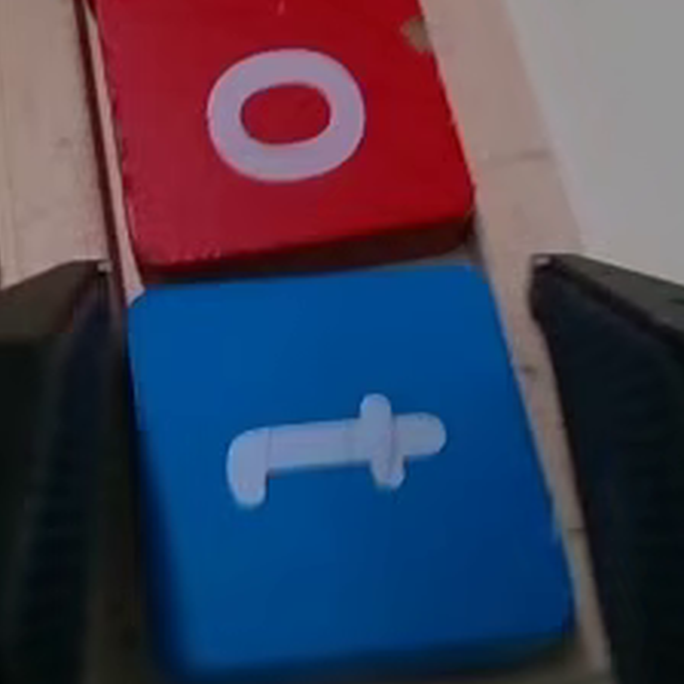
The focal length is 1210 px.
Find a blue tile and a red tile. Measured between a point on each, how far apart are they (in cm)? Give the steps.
Blue tile: at (312, 554), depth ≈ 9.1 cm
Red tile: at (276, 93), depth ≈ 10.6 cm
Difference across the image ≈ 3.6 cm
Depth difference = 10.6 - 9.1 = 1.5 cm
Total distance = √(difference across the image² + depth difference²) = √(3.6² + 1.5²) = 3.9 cm
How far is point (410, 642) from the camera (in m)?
0.09
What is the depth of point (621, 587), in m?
0.09
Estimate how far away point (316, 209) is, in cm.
10.0
